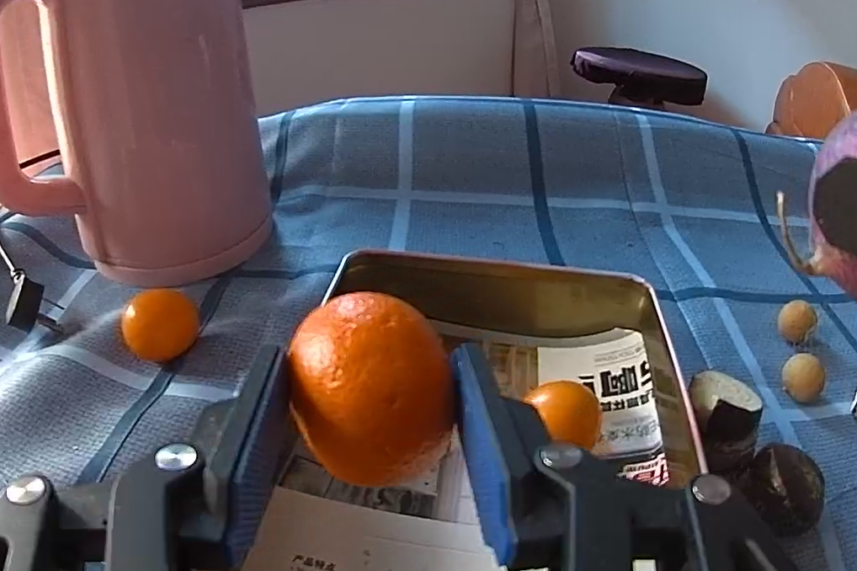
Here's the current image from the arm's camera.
Prompt: Which vertical edge of the picture, right or left, is nearest to the pink kettle?
Response: left

Prompt: If the true camera distance of the pink kettle were mistakenly recorded as the distance of the small orange fruit seen at [372, 383], would the recorded value for the small orange fruit seen at [372, 383] be too low or too high?
Response: too high

Prompt: Reading the scene left to right like a line of text, which comes first, the small orange fruit seen at [372, 383] or the pink kettle?
Response: the pink kettle

Prompt: Using a depth slice that isolates whichever of the pink kettle and the small orange fruit seen at [372, 383] is nearer, would the slice exclude the small orange fruit seen at [372, 383]?
Response: no

